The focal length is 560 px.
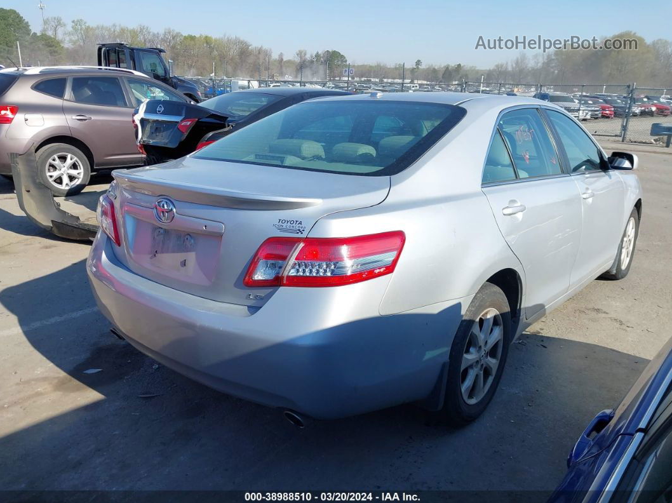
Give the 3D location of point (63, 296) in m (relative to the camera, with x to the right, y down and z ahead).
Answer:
(-2.19, 0.36, 4.55)

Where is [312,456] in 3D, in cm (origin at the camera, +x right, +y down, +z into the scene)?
(-11, 99, 271)

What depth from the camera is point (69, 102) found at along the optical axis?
26.3 ft

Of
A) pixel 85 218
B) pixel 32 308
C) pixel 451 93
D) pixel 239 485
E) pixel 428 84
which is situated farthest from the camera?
pixel 428 84

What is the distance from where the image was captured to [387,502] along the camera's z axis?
242 cm

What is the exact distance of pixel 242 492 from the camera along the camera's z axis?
7.98 feet

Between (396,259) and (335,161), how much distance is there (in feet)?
2.67

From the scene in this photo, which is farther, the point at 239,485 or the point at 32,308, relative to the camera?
the point at 32,308

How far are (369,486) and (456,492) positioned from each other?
1.25ft

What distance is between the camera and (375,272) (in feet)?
7.27

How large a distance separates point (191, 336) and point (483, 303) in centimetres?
139

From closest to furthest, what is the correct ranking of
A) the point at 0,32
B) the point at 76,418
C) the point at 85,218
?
the point at 76,418, the point at 85,218, the point at 0,32

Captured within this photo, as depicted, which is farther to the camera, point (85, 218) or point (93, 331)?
point (85, 218)

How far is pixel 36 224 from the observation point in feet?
19.7

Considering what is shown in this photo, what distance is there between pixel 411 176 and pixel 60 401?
88.3 inches

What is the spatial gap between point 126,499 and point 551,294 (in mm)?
2663

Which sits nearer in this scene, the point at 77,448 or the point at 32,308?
the point at 77,448

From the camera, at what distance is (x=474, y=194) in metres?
2.80

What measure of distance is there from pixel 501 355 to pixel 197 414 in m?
1.69

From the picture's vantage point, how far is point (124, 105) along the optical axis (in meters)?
8.57

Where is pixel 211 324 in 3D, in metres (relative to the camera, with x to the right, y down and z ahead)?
(-0.50, 0.29, 2.27)

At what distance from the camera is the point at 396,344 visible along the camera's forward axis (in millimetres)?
2320

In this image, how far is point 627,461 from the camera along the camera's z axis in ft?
4.31
